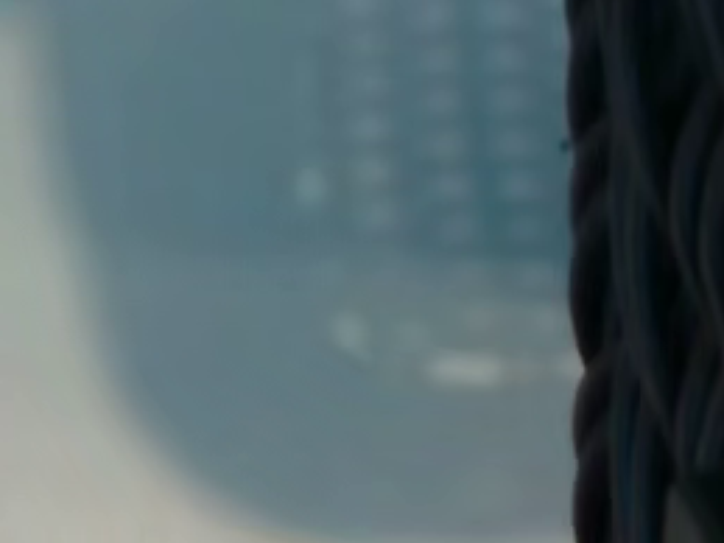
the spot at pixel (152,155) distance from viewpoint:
182 mm
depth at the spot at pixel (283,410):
194 mm
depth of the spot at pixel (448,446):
202 mm
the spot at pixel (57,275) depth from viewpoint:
182 mm
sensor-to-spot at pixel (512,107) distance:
195 mm
